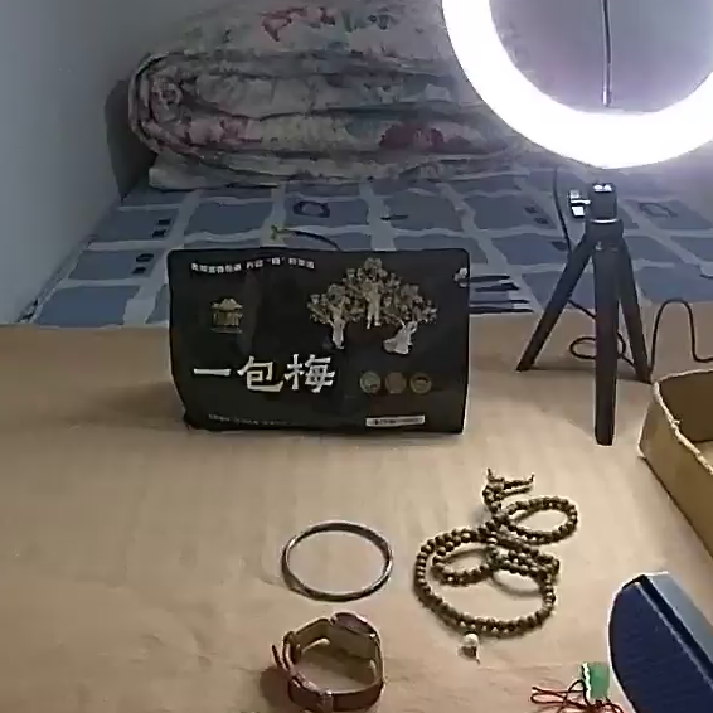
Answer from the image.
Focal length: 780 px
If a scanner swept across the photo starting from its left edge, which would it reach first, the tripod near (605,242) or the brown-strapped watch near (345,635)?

the brown-strapped watch

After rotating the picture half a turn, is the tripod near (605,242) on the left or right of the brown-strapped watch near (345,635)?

left

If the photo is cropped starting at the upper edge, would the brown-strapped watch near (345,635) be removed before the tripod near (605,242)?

no

